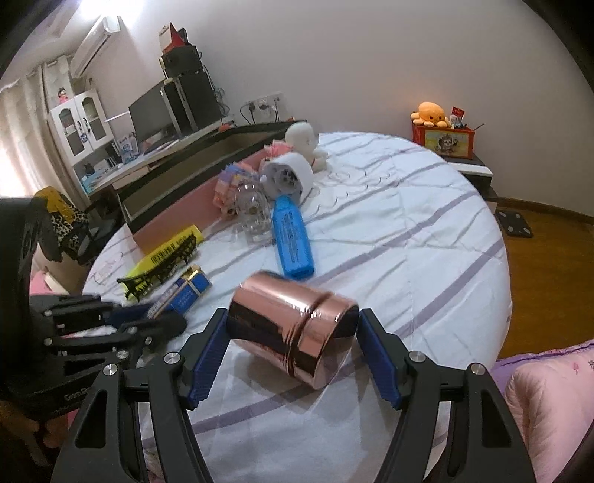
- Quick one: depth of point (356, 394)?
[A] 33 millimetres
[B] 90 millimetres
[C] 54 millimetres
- [B]
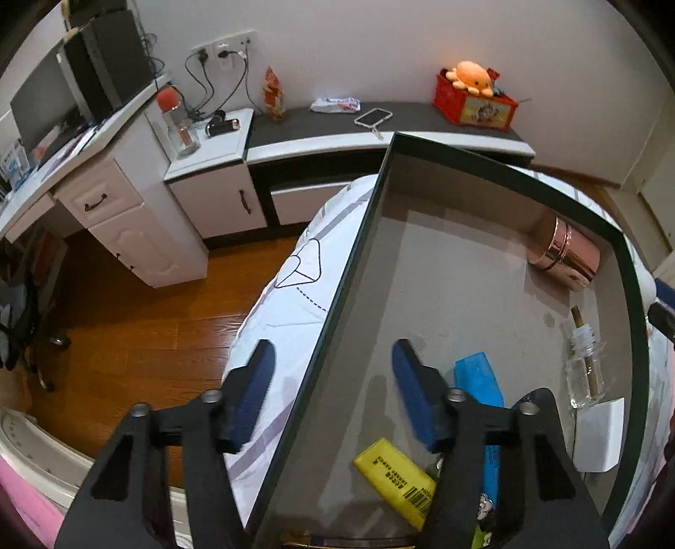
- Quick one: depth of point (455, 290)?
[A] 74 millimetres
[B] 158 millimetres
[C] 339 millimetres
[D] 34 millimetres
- [B]
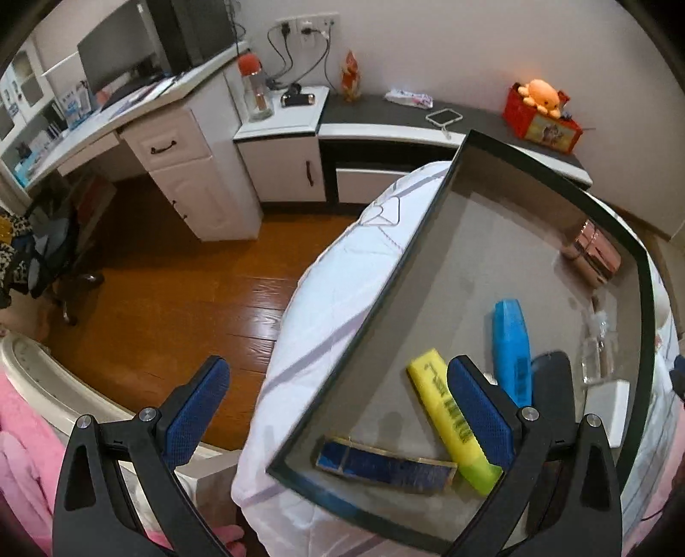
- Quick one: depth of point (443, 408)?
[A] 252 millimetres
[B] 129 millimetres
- [B]
